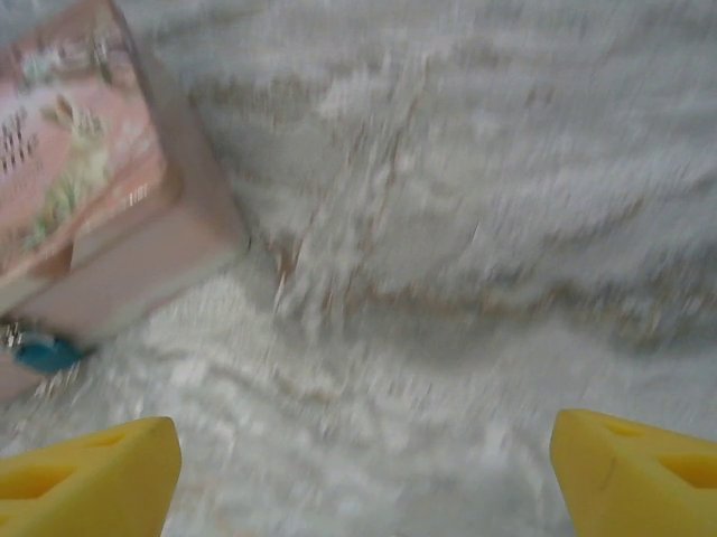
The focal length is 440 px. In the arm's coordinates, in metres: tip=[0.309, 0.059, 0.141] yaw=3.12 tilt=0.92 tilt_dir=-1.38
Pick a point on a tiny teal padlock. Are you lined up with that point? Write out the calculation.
Tiny teal padlock: at (46, 352)
Going straight down, the gripper lands at: (436, 456)
Offset right in the image: about -0.205 m
Offset up in the image: about 0.057 m
Image right, in the arm's axes = (cos(yaw), sin(yaw)) = (cos(3.12), sin(3.12)) = (-1.000, 0.022)
Image up, in the arm's axes = (-sin(yaw), cos(yaw)) = (-0.022, -1.000)
Move = offset right * image right + offset up * image up = -0.205 * (-1.000, 0.022) + 0.057 * (-0.022, -1.000) = (0.204, -0.062) m
Goal = tip + move = (0.309, 0.059) + (0.204, -0.062) = (0.513, -0.003) m
Distance to move = sqrt(0.204^2 + (-0.062)^2) = 0.213 m
Lined up (within 0.02 m)? 0.213 >= 0.02, so no
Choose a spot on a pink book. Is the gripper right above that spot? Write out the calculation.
Pink book: at (118, 212)
Going straight down, the gripper lands at: (436, 456)
Offset right in the image: about -0.123 m
Offset up in the image: about 0.101 m
Image right, in the arm's axes = (cos(yaw), sin(yaw)) = (cos(3.12), sin(3.12)) = (-1.000, 0.022)
Image up, in the arm's axes = (-sin(yaw), cos(yaw)) = (-0.022, -1.000)
Move = offset right * image right + offset up * image up = -0.123 * (-1.000, 0.022) + 0.101 * (-0.022, -1.000) = (0.121, -0.104) m
Goal = tip + move = (0.309, 0.059) + (0.121, -0.104) = (0.430, -0.045) m
Distance to move = sqrt(0.121^2 + (-0.104)^2) = 0.160 m
Lined up (within 0.02 m)? 0.160 >= 0.02, so no
